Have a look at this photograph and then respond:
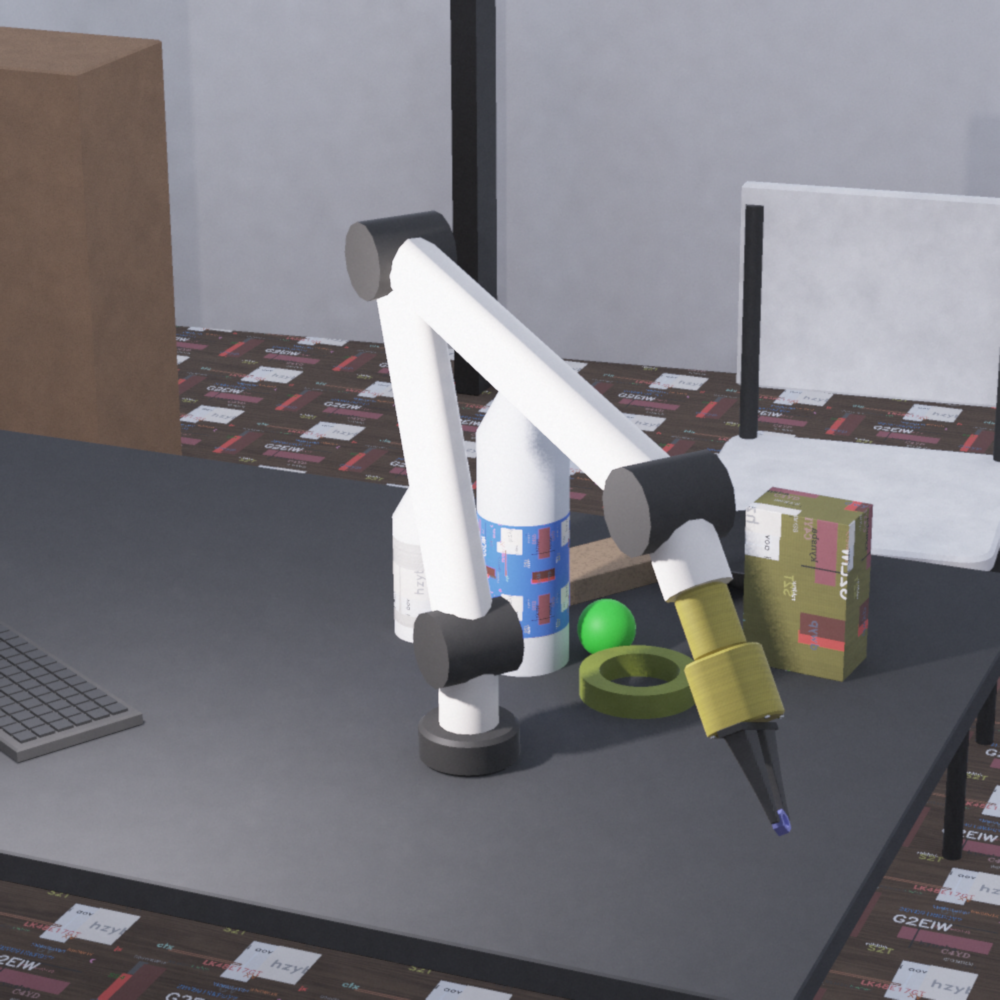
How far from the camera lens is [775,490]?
106.40 inches

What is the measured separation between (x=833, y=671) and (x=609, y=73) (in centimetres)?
329.9

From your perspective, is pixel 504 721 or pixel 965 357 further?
pixel 965 357

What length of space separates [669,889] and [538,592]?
440 mm

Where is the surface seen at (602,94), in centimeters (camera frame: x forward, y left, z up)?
(582.3, -21.2, 84.0)

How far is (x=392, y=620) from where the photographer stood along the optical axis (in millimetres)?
2817

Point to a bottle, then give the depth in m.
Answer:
(526, 530), 2.636 m

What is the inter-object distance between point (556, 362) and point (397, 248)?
245 mm

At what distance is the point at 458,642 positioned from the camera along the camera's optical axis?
2.448 m

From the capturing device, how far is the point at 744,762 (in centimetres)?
205.9

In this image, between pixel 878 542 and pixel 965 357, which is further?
pixel 965 357

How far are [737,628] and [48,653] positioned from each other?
872 millimetres

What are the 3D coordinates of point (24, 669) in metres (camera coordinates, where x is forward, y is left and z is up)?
(2.670, 0.452, -0.161)

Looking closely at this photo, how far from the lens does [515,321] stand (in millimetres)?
2321

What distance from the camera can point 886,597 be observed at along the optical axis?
2866 millimetres

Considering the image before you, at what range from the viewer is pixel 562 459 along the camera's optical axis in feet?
8.633

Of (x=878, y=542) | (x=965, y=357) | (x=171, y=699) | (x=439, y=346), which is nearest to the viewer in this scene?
(x=439, y=346)

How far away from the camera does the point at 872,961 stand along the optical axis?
369.2 cm
